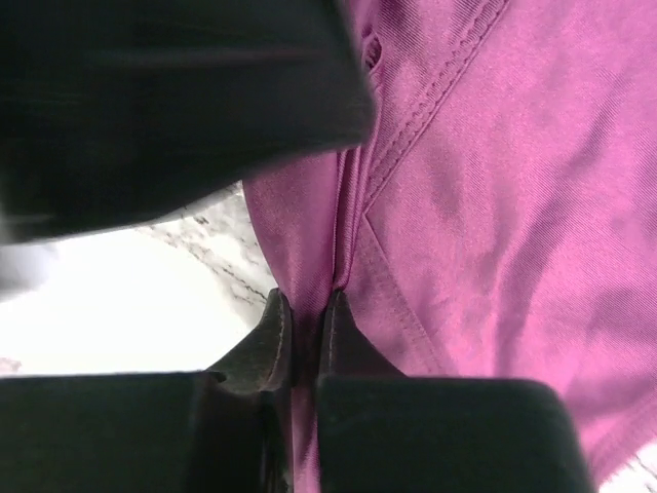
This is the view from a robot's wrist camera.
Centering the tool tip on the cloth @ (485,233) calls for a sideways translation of 2 in right.
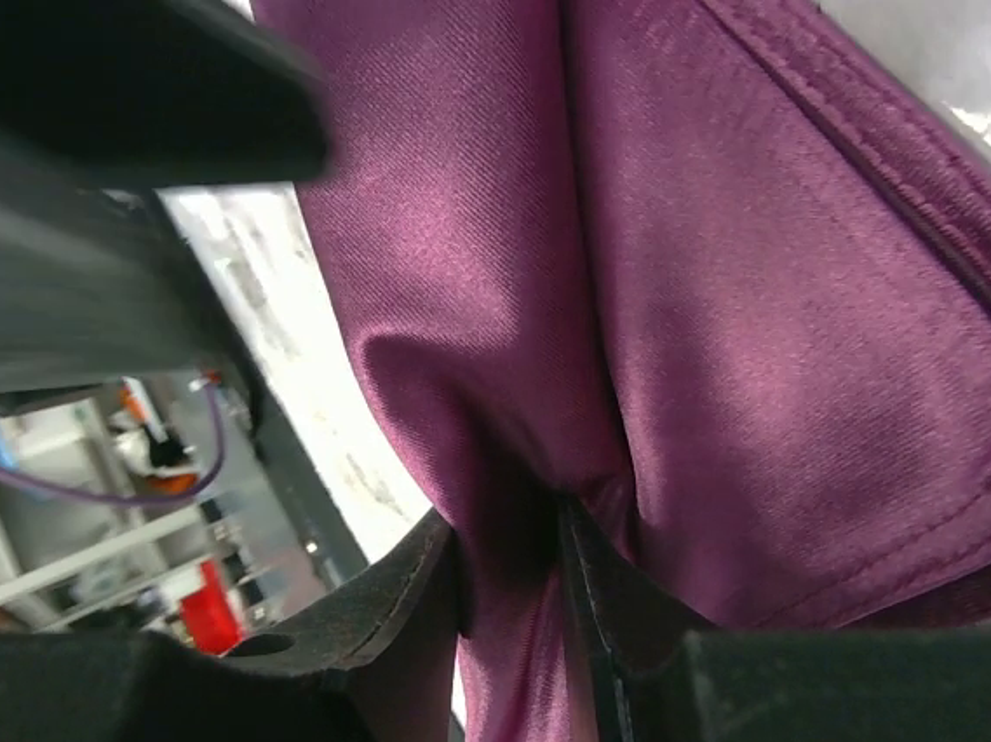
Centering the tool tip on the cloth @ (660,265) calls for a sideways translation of 1 in right.
